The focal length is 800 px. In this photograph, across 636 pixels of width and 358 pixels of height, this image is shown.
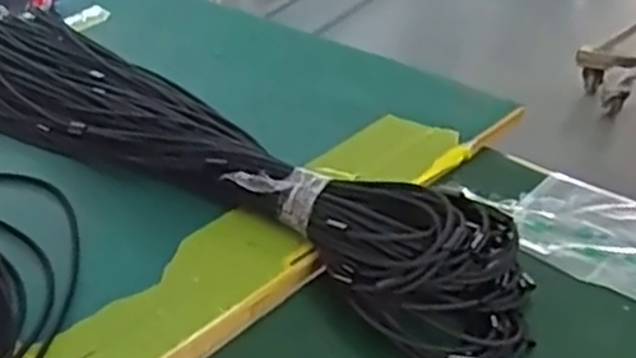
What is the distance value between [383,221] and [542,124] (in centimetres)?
181.0

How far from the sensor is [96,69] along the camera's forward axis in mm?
782

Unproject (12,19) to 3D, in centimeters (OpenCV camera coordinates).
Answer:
(-36.7, -19.3, 92.6)

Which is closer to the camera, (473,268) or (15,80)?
(473,268)

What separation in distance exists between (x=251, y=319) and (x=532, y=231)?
0.731 feet

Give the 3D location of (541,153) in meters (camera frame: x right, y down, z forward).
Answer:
(0.600, -0.067, 2.283)

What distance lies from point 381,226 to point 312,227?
0.05 metres

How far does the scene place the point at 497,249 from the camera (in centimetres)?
53.7

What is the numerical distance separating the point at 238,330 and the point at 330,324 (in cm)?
6.3

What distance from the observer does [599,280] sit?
0.57 m

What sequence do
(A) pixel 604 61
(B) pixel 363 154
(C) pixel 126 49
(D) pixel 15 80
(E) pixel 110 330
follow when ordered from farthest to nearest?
(A) pixel 604 61
(C) pixel 126 49
(D) pixel 15 80
(B) pixel 363 154
(E) pixel 110 330

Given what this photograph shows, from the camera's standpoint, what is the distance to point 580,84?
2218mm

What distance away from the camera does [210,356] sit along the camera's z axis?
20.18 inches

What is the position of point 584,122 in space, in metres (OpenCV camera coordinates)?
(0.689, -0.145, 2.216)

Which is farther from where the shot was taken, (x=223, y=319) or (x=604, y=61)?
(x=604, y=61)

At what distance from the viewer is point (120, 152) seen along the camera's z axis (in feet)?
2.19

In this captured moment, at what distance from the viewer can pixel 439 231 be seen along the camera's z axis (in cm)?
52.7

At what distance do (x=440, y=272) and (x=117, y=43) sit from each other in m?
0.52

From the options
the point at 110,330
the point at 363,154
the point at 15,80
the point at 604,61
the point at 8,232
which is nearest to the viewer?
the point at 110,330

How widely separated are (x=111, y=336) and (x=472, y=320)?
23.4cm

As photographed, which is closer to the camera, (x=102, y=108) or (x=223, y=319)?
(x=223, y=319)

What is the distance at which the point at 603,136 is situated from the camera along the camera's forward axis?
2193 millimetres

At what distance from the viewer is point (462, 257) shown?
1.695 feet
